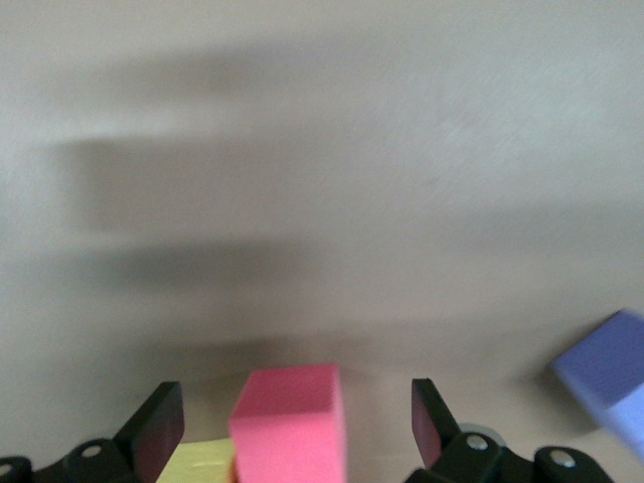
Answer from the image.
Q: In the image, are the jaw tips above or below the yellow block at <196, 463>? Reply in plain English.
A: In the image, the jaw tips are above the yellow block at <196, 463>.
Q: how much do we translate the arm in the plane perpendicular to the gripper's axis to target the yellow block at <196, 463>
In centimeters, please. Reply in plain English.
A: Roughly 7.3 cm to the left and 9.7 cm down.
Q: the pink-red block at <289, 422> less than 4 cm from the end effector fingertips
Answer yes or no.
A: No.
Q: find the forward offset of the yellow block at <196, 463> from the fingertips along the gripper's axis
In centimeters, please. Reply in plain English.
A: Around 8.3 cm forward.
